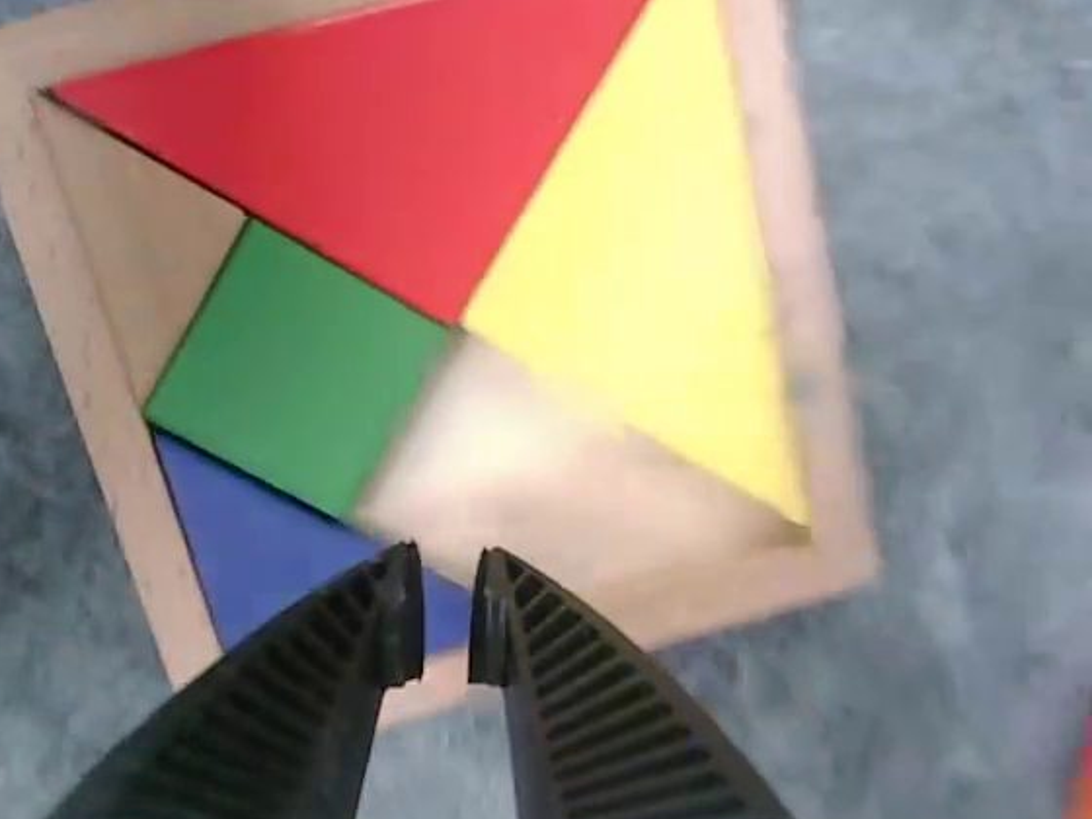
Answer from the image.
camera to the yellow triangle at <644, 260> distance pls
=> 14.0 cm
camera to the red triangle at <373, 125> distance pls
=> 13.2 cm
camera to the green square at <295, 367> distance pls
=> 13.7 cm
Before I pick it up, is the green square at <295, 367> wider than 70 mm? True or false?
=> false
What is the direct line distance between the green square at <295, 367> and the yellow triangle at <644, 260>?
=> 5.8 cm
